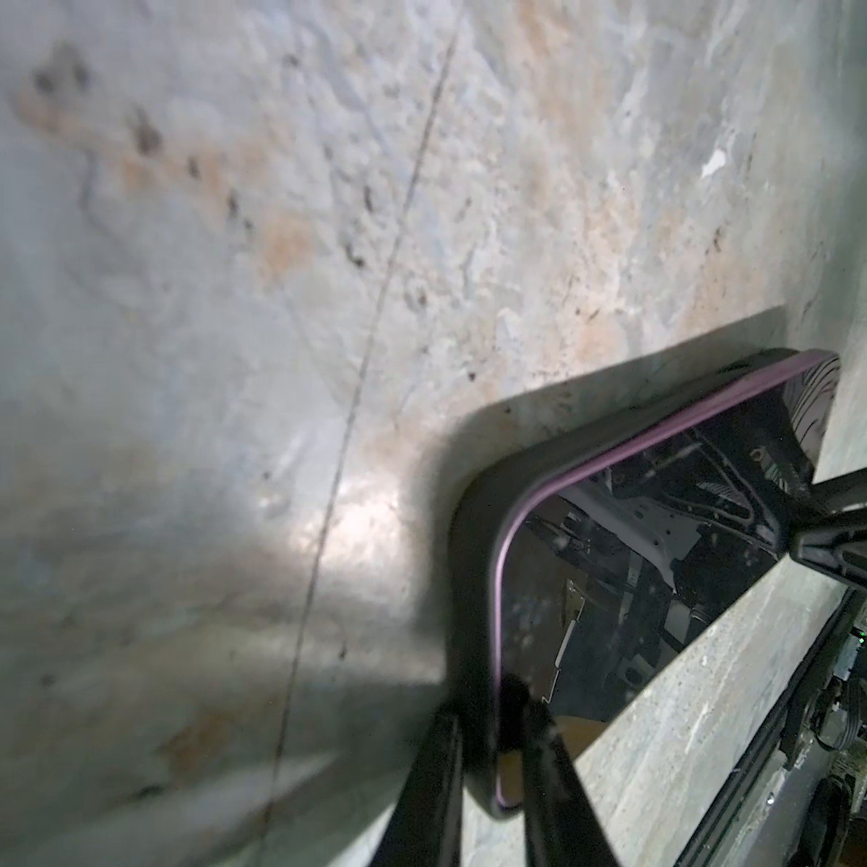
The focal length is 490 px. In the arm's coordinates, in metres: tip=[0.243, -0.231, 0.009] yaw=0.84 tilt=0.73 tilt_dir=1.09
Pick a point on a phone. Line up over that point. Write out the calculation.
Phone: pixel (617, 531)
Spot straight below the gripper: (485, 728)
Gap right in the picture ≈ 0.028 m
Gap up in the picture ≈ 0.033 m
Picture right, in the arm's axes = (cos(yaw), sin(yaw)) = (cos(0.84), sin(0.84)) = (0.667, 0.745)
Picture up, in the arm's axes = (-sin(yaw), cos(yaw)) = (-0.745, 0.667)
Move = gap right · picture right + gap up · picture up = 0.028 · (0.667, 0.745) + 0.033 · (-0.745, 0.667) = (-0.006, 0.043) m
New position = tip + move = (0.243, -0.231) + (-0.006, 0.043) = (0.237, -0.188) m
Length of the move = √((-0.006)² + 0.043²) = 0.043 m
Lined up to begin with (within 0.02 m)? 0.043 ≥ 0.02, so no
